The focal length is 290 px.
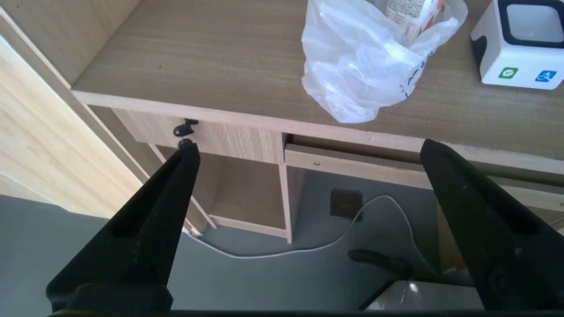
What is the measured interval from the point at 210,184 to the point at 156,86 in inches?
20.61

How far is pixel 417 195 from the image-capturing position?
41.09 inches

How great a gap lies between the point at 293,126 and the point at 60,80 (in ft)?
1.127

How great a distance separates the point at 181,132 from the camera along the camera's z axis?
1.440 ft

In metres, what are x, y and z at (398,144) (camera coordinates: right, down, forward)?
(0.151, -0.026, 0.372)

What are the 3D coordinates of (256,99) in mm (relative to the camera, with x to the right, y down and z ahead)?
(-35, -90, 396)

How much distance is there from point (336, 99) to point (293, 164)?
0.627 feet

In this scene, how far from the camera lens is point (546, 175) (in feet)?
1.344

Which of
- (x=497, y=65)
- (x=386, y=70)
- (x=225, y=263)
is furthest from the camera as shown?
(x=225, y=263)

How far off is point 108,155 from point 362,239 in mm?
784

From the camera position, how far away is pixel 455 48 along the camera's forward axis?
44.4 cm

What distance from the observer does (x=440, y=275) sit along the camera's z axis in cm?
90.1

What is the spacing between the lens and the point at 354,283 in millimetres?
906

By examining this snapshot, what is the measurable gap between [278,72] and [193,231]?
0.721 meters

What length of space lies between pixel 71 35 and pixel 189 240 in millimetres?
746

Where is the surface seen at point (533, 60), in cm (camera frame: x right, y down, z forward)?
(31.8, -13.3, 36.1)

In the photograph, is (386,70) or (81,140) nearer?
(386,70)

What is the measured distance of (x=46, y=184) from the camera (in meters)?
0.803

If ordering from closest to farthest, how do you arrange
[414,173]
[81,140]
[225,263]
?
[414,173] → [81,140] → [225,263]

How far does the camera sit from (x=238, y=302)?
90.1 centimetres

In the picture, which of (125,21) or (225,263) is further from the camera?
(225,263)

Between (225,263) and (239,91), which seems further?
(225,263)

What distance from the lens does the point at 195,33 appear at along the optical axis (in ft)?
1.565
